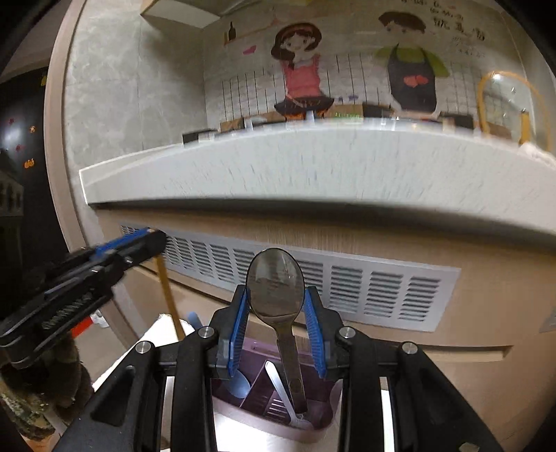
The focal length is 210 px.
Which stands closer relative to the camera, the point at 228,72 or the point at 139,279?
the point at 139,279

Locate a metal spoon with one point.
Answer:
(276, 282)

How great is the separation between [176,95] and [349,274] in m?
0.885

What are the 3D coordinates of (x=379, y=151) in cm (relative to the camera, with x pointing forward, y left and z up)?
(11.3, -6.3, 5.1)

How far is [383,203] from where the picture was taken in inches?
4.94

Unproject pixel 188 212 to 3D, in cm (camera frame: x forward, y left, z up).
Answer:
(25.3, 11.2, 3.0)

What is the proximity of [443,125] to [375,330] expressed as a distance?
657mm

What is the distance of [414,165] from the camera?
4.16 inches

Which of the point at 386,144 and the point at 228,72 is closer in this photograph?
the point at 386,144

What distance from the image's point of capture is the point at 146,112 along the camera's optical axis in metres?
0.558

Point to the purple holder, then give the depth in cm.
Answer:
[257,393], 21.0 cm

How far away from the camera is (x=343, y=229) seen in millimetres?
172

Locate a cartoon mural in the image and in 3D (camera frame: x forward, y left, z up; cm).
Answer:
(348,70), at (51.2, -23.1, 53.8)

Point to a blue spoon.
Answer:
[240, 384]

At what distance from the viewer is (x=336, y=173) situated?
5.18 inches

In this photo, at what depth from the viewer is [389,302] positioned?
0.576 ft

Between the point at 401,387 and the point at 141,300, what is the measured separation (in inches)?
26.24

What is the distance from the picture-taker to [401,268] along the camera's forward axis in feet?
0.519

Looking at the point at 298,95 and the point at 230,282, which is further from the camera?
the point at 298,95

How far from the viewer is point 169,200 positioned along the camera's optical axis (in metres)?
0.262

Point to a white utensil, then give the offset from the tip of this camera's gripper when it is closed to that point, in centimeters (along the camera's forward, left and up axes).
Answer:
(281,393), offset (7.5, -0.5, -15.1)

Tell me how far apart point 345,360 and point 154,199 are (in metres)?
0.266
